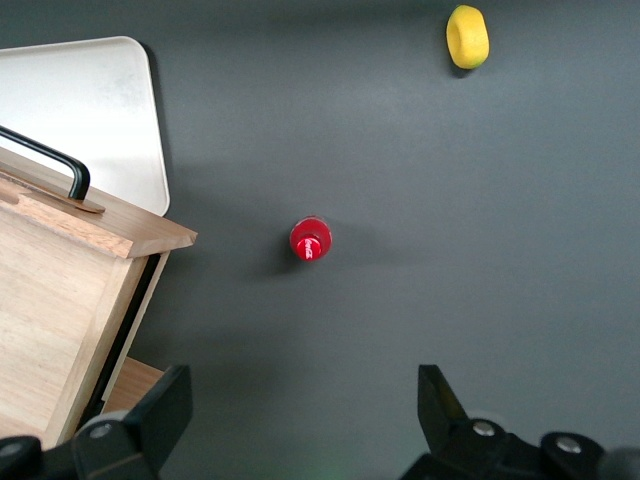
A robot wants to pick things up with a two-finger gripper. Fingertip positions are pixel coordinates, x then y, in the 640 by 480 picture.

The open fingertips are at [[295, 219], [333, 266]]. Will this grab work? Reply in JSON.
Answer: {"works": true}

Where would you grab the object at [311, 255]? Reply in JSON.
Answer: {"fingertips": [[291, 239], [334, 245]]}

